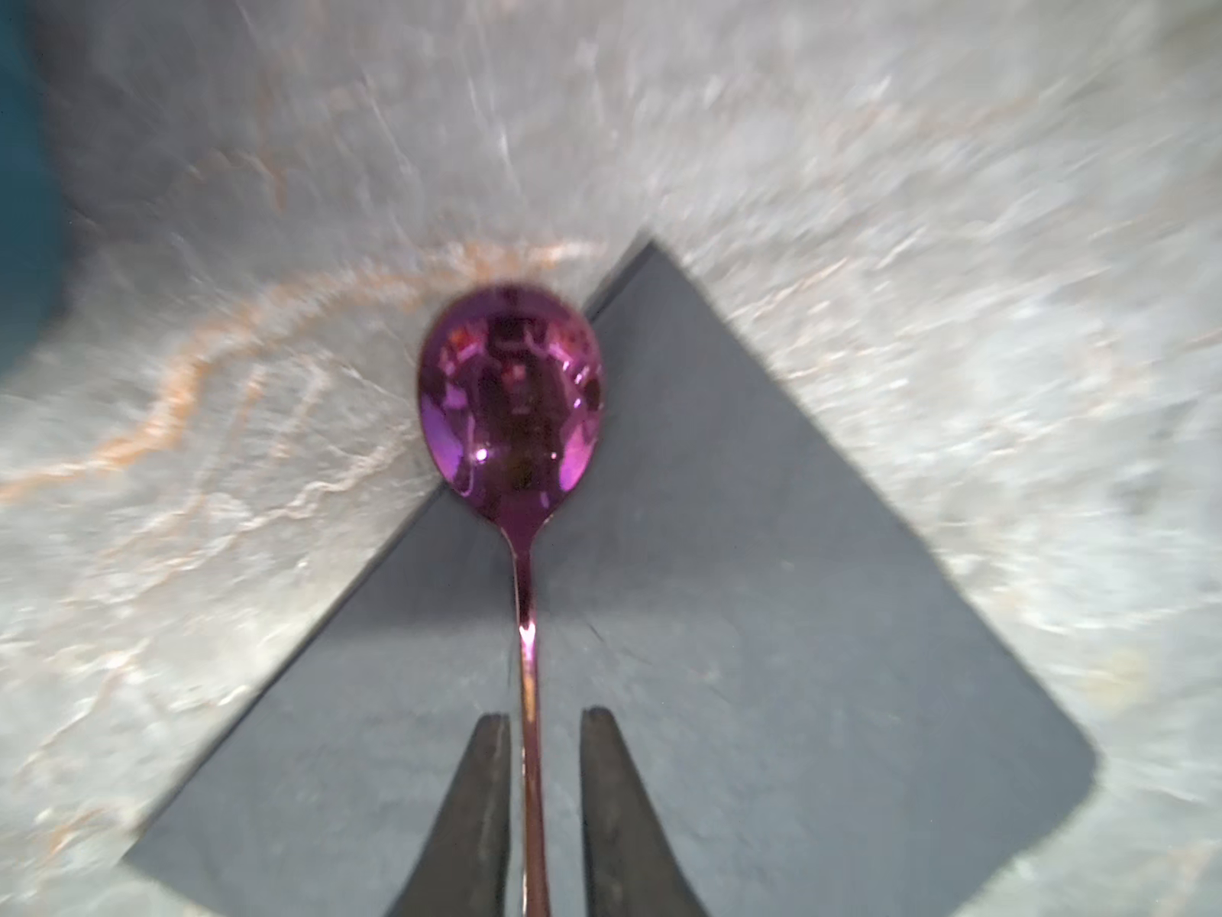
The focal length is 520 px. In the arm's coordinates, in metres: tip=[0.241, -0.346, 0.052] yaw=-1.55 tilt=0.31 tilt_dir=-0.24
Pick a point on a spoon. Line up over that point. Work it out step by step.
Spoon: at (511, 398)
Where the gripper would land: (517, 640)
Gap right in the picture ≈ -0.002 m
Gap up in the picture ≈ 0.058 m
Picture right, in the arm's axes = (cos(yaw), sin(yaw)) = (cos(-1.55), sin(-1.55)) = (0.021, -1.000)
Picture up, in the arm's axes = (-sin(yaw), cos(yaw)) = (1.000, 0.021)
Move = gap right · picture right + gap up · picture up = -0.002 · (0.021, -1.000) + 0.058 · (1.000, 0.021) = (0.058, 0.003) m
New position = tip + move = (0.241, -0.346) + (0.058, 0.003) = (0.299, -0.343) m
Length of the move = √(0.058² + 0.003²) = 0.058 m
Lined up already (within 0.02 m)? 0.058 ≥ 0.02, so no
